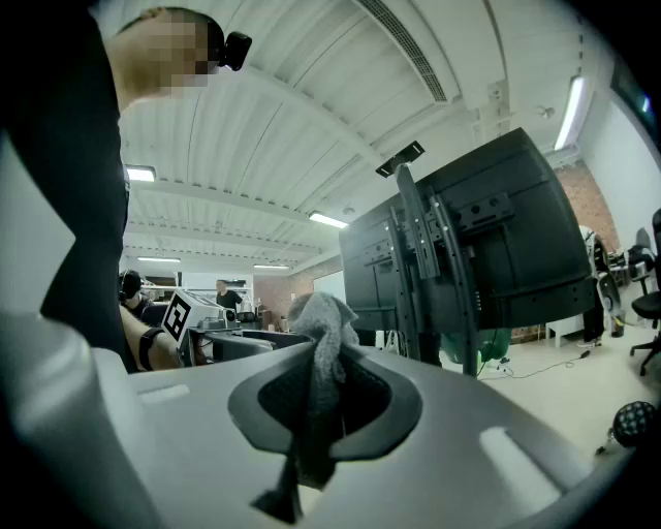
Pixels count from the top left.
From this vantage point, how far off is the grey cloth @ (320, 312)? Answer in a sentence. From the look of it, the grey cloth @ (320, 312) is 0.10 m from the camera.
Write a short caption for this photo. Gripper's view of a busy workspace
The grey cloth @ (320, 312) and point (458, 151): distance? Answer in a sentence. The distance of the grey cloth @ (320, 312) from point (458, 151) is about 2.82 m.
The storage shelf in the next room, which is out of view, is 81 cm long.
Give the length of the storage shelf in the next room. The storage shelf in the next room is 81 cm long.
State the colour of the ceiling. The ceiling is white.
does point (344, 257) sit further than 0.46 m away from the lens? Yes.
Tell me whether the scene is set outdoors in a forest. No, it's indoors.
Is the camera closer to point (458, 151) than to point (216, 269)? Yes.
